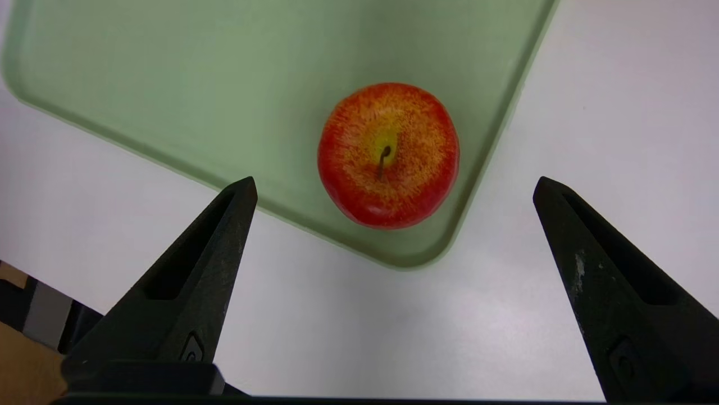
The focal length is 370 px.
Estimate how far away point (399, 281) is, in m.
0.25
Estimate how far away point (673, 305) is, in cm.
7.1
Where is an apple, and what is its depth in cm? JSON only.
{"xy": [388, 152], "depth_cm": 18.1}
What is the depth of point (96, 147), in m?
0.29
